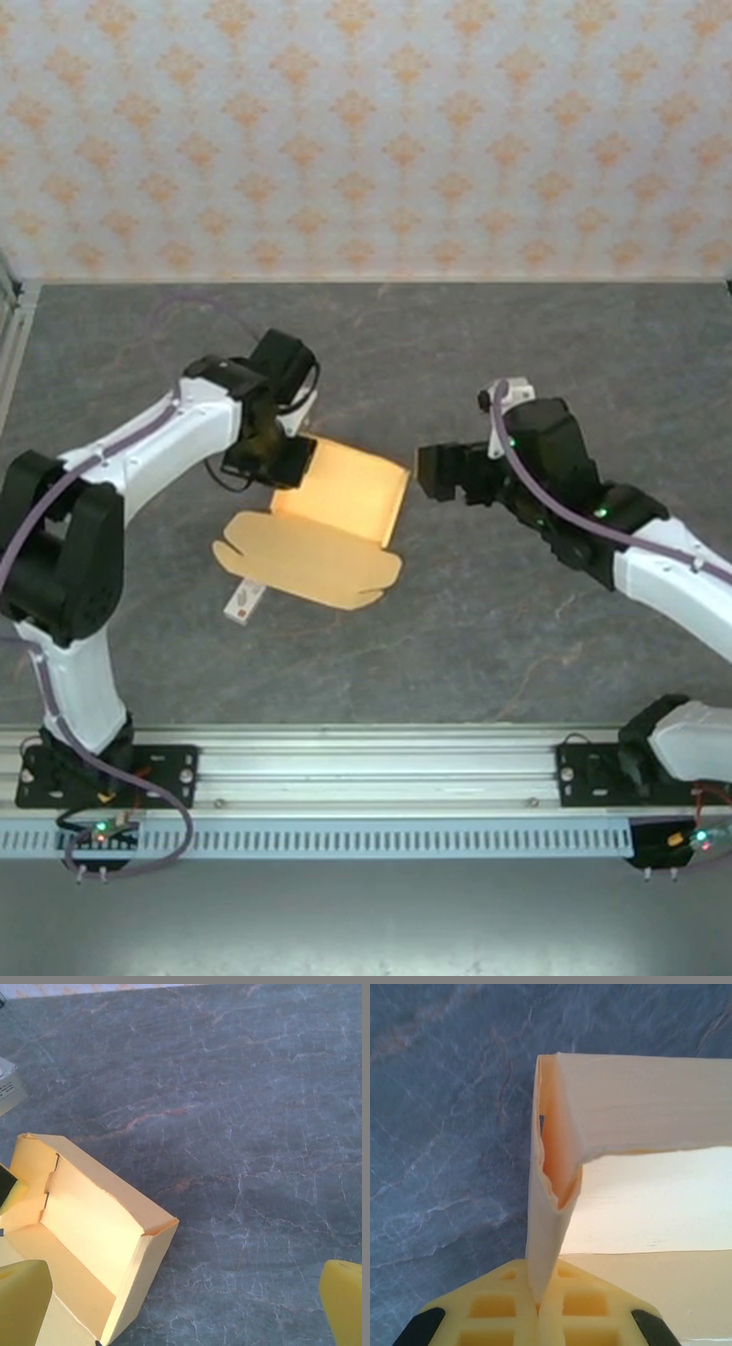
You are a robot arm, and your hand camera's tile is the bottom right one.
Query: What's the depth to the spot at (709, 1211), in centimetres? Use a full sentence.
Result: The depth of the spot at (709, 1211) is 12.8cm.
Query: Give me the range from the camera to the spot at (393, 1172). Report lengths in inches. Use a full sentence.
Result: From where the picture was taken, the spot at (393, 1172) is about 5.9in away.
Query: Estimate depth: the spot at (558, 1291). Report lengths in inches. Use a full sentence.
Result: The range from the camera to the spot at (558, 1291) is 2.8in.
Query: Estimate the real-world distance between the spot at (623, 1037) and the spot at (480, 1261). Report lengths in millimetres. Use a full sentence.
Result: The distance separating the spot at (623, 1037) and the spot at (480, 1261) is roughly 138mm.
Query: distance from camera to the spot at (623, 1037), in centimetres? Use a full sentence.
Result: In this image, the depth of the spot at (623, 1037) is roughly 14.3cm.
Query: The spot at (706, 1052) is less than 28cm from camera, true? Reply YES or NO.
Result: YES
